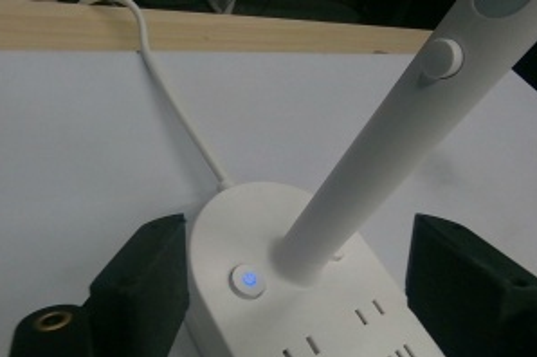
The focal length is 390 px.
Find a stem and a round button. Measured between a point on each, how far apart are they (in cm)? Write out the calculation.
Stem: at (368, 172), depth ≈ 12.9 cm
Round button: at (247, 282), depth ≈ 16.8 cm
Offset across the image ≈ 6.0 cm
Depth offset = 16.8 − 12.9 = 3.9 cm
Straight-line distance = √(offset across the image² + depth offset²) = √(6.0² + 3.9²) = 7.2 cm
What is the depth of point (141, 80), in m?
0.272
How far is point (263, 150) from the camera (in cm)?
27.6
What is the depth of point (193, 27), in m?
0.377
